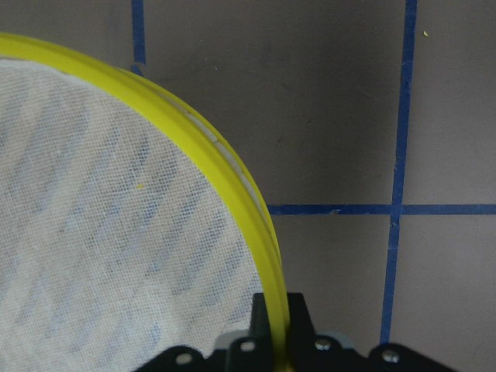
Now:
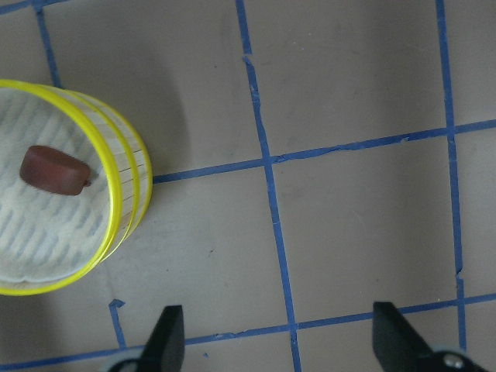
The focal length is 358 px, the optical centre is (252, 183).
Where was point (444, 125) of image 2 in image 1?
[389, 202]
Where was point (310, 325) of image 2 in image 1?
out of view
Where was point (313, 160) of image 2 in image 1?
hidden
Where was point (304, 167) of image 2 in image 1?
hidden
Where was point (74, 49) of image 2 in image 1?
out of view
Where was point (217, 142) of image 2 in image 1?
hidden
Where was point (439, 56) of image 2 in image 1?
[397, 112]
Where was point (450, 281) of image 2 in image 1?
out of view
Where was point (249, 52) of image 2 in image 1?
[142, 60]
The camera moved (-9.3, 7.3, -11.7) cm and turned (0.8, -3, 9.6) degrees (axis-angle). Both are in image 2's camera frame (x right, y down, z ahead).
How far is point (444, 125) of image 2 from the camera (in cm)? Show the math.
In image 1: (389, 202)
Lens distortion: small
Corrected for the turn = (389, 202) rotated by (-0.8, 3, -9.6) degrees = (413, 182)
Shift in y = 182 − 125 = 57 px
Pixels from centre = 182 − 183 = -1 px
Depth = (focal length × move down − pixels from centre × move ahead) / shift = (358 × 7.3 − (-1) × (-11.7)) / 57 = (2613.4 − 11.7) / 57 = 2601.7 / 57 = 45.6 cm
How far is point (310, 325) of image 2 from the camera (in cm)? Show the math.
In image 1: out of view, so can't triangulate
Estimated depth ≈ 50.2 cm
